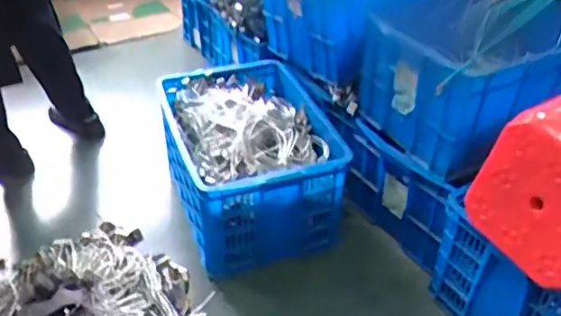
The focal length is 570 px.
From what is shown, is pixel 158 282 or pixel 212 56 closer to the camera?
pixel 158 282

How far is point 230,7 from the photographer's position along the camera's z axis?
2002 millimetres

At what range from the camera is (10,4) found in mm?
1605

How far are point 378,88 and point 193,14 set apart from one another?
118.1 cm

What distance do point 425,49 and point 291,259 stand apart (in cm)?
67.1

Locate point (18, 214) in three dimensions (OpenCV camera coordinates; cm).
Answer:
(-83.3, 17.9, 180.6)

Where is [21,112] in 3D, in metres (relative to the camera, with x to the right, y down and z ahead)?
(-0.828, -0.145, 1.814)

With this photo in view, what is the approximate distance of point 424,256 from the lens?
4.585 ft

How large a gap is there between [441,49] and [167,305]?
976mm

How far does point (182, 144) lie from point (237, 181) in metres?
0.198

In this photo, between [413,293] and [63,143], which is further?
[63,143]

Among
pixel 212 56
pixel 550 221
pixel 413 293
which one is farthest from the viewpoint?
pixel 212 56

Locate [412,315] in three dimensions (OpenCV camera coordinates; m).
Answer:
(0.322, 0.384, 1.385)

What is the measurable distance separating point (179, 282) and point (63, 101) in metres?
1.038

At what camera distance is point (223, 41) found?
212.5cm

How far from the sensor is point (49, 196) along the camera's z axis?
187.8 centimetres

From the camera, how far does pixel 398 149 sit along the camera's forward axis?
4.579ft

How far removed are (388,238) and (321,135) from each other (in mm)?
326

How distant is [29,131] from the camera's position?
1.840m

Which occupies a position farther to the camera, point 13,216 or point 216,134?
point 13,216

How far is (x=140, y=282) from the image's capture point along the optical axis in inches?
38.66

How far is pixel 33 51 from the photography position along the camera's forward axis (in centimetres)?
178.0

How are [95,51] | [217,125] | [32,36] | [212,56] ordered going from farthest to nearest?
1. [95,51]
2. [212,56]
3. [32,36]
4. [217,125]
